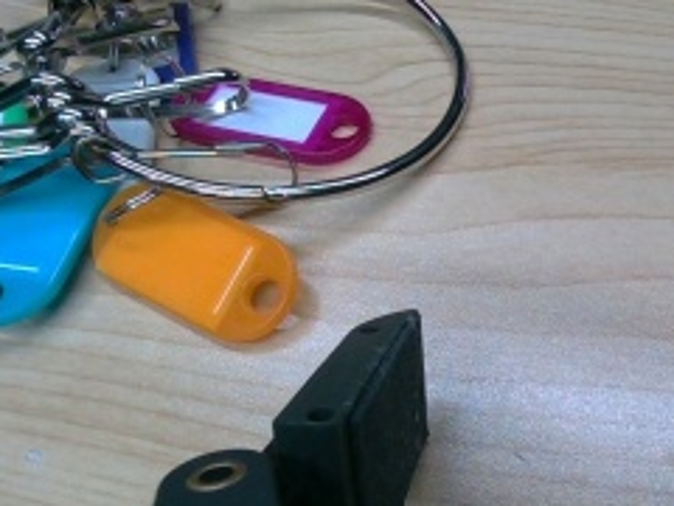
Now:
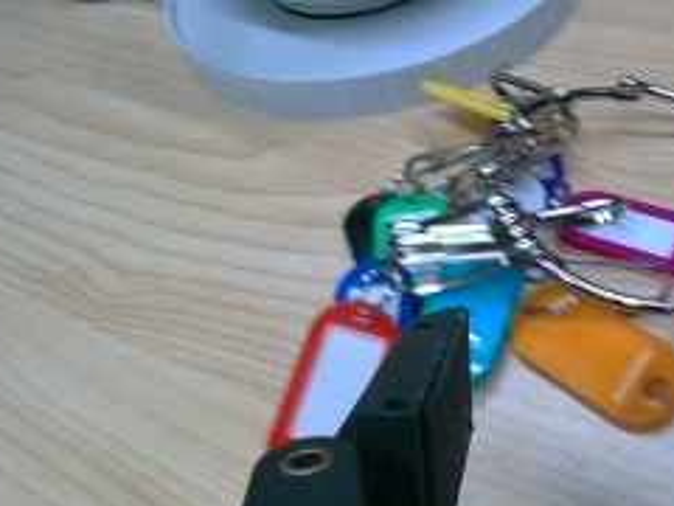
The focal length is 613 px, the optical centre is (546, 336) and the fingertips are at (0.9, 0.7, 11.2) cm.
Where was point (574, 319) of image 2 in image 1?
[166, 222]
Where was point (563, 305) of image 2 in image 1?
[152, 207]
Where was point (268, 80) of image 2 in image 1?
out of view
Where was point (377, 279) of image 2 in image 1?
out of view
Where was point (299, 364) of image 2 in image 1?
out of view
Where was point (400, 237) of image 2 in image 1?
out of view
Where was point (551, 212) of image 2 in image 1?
[129, 93]
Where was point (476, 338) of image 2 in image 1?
[40, 261]
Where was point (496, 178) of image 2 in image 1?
[45, 53]
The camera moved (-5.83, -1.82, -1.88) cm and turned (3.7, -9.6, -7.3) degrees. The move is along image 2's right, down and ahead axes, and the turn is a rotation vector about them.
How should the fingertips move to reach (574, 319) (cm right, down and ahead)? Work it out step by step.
Match in image 1: (166, 222)
Lens distortion: small
With the camera's turn undone = (166, 222) rotated by (-3.7, 9.6, 7.3) degrees = (312, 233)
Disparity in x = 312 - 574 = -262 px
Pixels from centre = 312 - 546 = -234 px
Depth = (focal length * move right - pixels from centre * move ahead) / disparity = (613 * (-5.83) - (-234) * (-1.88)) / (-262) = (-3573.79 - 439.92) / (-262) = -4013.71 / (-262) = 15.3 cm
Right of the camera = (x - centre x) * depth / focal length = (574 - 546) * 15.3 / 613 = 0.7 cm
Down from the camera = (y - centre y) * depth / focal length = (319 - 336) * 15.3 / 613 = -0.4 cm
Offset = (right, down, depth) - fingertips = (0.7, -0.4, 15.3) - (0.9, 0.7, 11.2) = (-0.2, -1.1, 4.1) cm
Is that point where the fingertips would close? no
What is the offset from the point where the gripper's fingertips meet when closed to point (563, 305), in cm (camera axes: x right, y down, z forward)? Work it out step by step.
Match in image 1: (152, 207)
Lens distortion: small
With the camera's turn undone = (152, 207) rotated by (-3.7, 9.6, 7.3) degrees = (303, 219)
Disparity in x = 303 - 563 = -260 px
Pixels from centre = 303 - 546 = -243 px
Depth = (focal length * move right - pixels from centre * move ahead) / disparity = (613 * (-5.83) - (-243) * (-1.88)) / (-260) = (-3573.79 - 456.84) / (-260) = -4030.63 / (-260) = 15.5 cm
Right of the camera = (x - centre x) * depth / focal length = (563 - 546) * 15.5 / 613 = 0.4 cm
Down from the camera = (y - centre y) * depth / focal length = (305 - 336) * 15.5 / 613 = -0.8 cm
Offset = (right, down, depth) - fingertips = (0.4, -0.8, 15.5) - (0.9, 0.7, 11.2) = (-0.5, -1.5, 4.3) cm
Is that point where the fingertips would close? no
